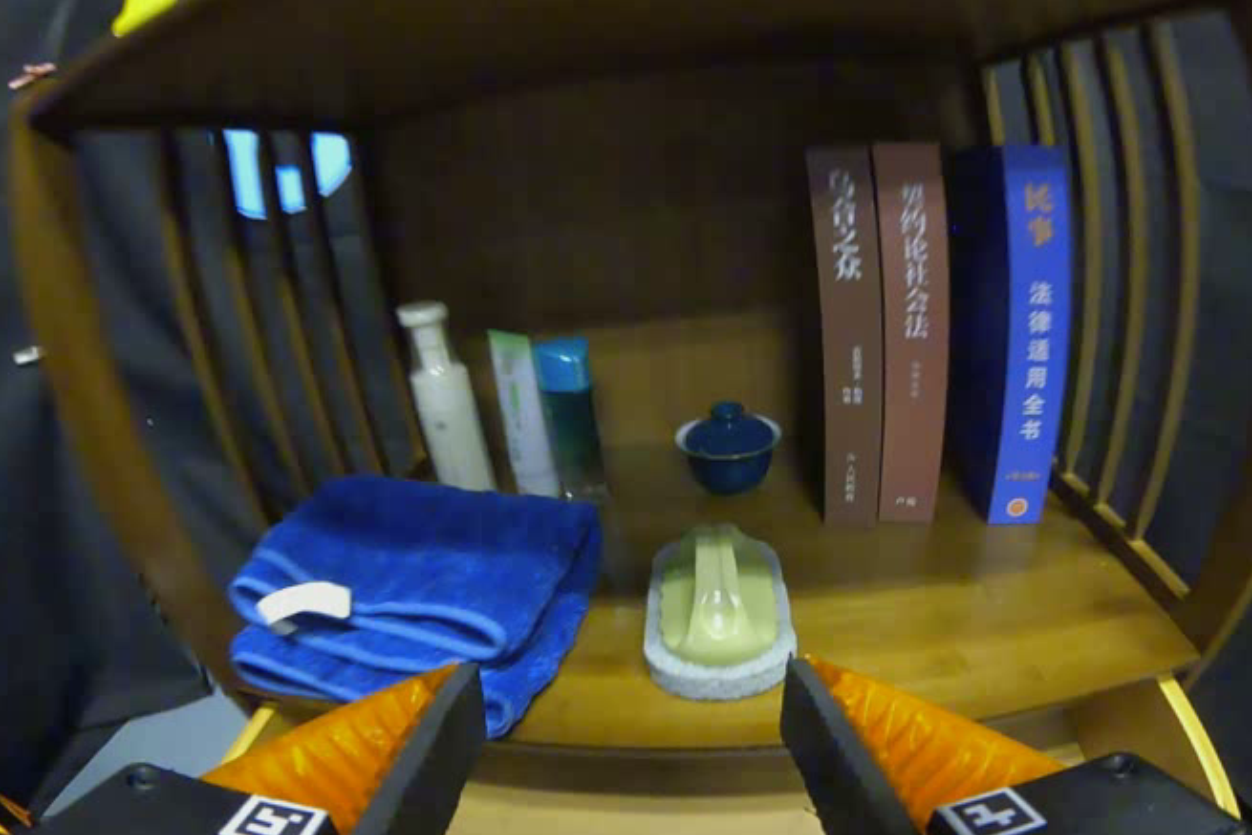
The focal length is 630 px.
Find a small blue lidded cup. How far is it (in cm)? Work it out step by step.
Pixel: (729, 448)
Edge pixels: (683, 428), (767, 470)
Size in the image = √((767 - 683)² + (470 - 428)²) = 94 px
Actual size ≈ 6.8 cm
Depth = focal length × actual size / size in the image = 630 × 6.8 / 94 = 45.6 cm
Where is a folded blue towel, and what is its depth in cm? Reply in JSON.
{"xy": [417, 587], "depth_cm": 28.1}
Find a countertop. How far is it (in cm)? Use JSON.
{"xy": [924, 637], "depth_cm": 27.6}
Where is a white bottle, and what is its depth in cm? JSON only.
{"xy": [444, 394], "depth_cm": 43.1}
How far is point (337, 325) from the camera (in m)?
0.432
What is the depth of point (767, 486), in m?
0.450
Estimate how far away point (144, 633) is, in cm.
97.2
